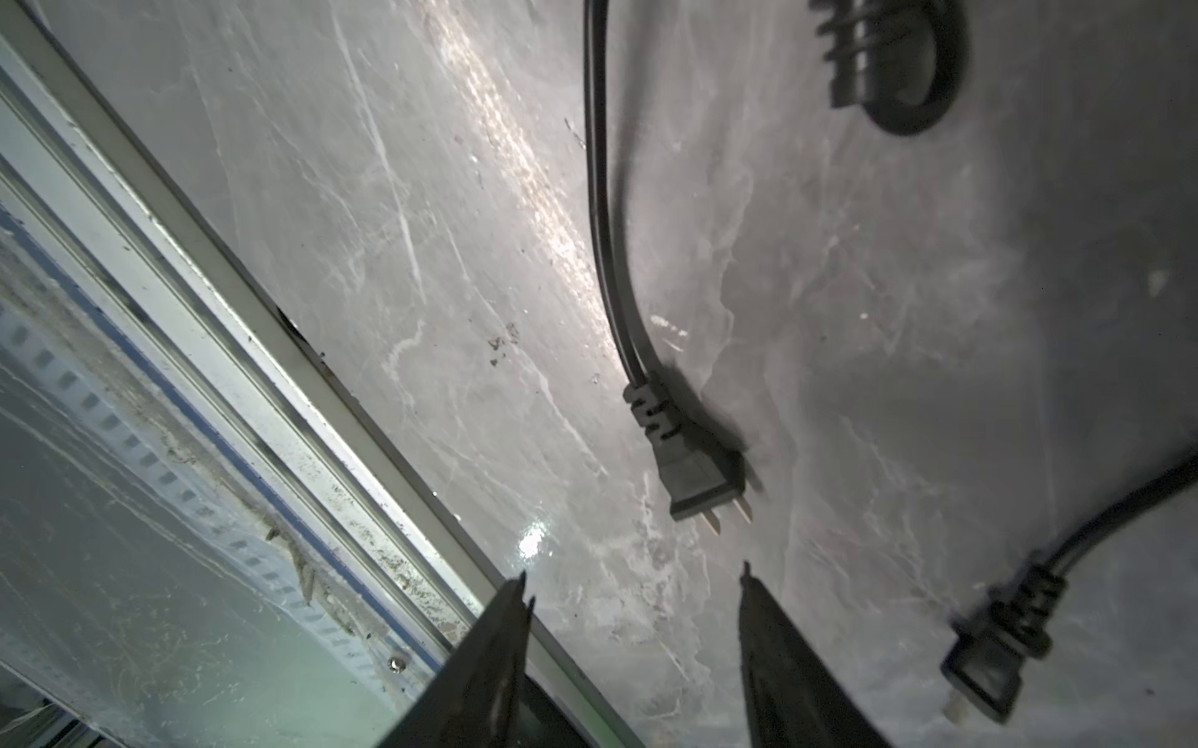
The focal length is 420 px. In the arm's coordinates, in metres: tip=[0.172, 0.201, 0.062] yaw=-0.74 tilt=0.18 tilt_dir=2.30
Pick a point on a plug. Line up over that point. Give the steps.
Plug: at (704, 466)
Spot straight below the gripper: (650, 448)
Gap right in the image ≈ 0.017 m
Gap up in the image ≈ 0.005 m, after correcting for the viewing angle (in raw pixels, the point is below the landing spot)
Image right, in the arm's axes = (cos(yaw), sin(yaw)) = (cos(-0.74), sin(-0.74)) = (0.738, -0.674)
Image up, in the arm's axes = (-sin(yaw), cos(yaw)) = (0.674, 0.738)
Move = gap right · image right + gap up · image up = 0.017 · (0.738, -0.674) + 0.005 · (0.674, 0.738) = (0.016, -0.008) m
New position = tip + move = (0.172, 0.201) + (0.016, -0.008) = (0.188, 0.193) m
Length of the move = √(0.016² + (-0.008)²) = 0.018 m
Lined up to begin with (within 0.02 m)? 0.018 < 0.02, so yes
